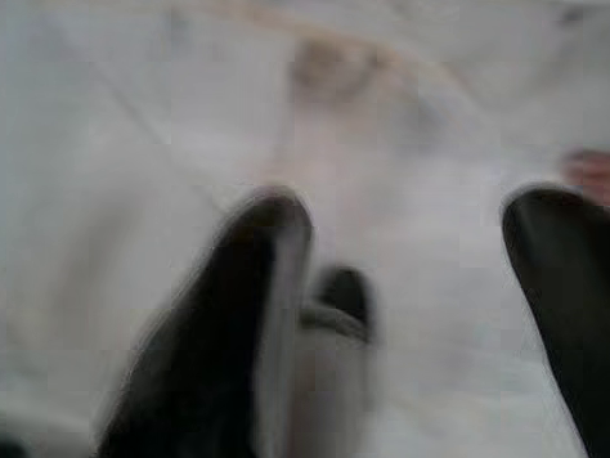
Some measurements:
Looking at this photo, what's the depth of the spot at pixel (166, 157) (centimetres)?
Looks like 65.8 centimetres.
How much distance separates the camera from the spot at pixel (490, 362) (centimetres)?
59.4 centimetres from the camera.
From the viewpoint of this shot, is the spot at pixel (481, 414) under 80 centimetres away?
Yes
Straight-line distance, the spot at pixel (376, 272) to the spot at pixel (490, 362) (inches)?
Roughly 6.5 inches in a straight line.
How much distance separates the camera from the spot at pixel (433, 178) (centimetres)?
60.5 centimetres.
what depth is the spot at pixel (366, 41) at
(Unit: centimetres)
Somewhere near 61.3 centimetres.
